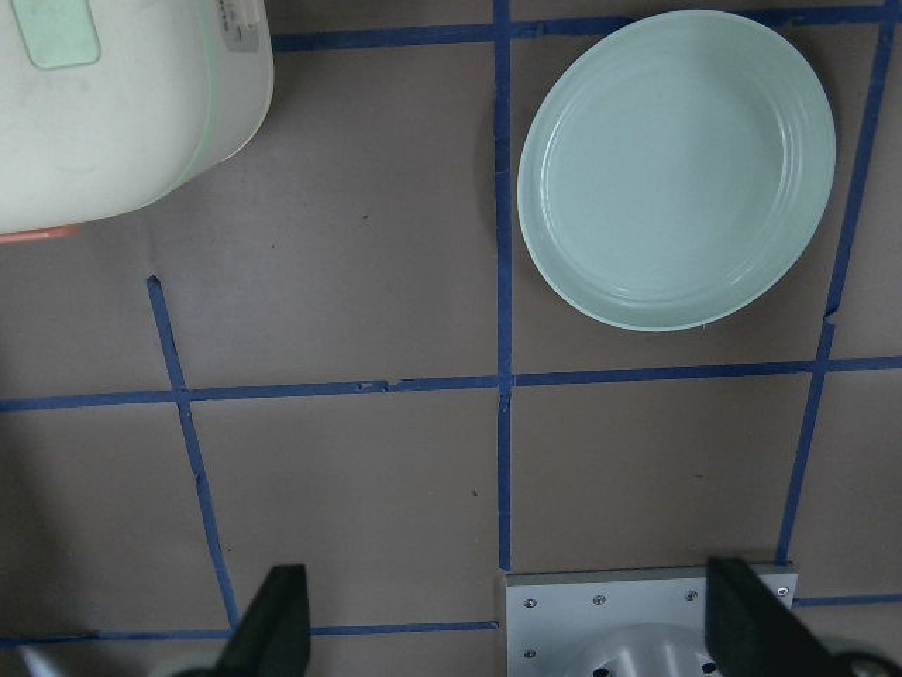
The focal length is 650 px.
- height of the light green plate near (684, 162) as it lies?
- ~23 mm
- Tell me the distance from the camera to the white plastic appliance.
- ~239 mm
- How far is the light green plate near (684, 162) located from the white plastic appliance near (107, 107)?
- ~333 mm
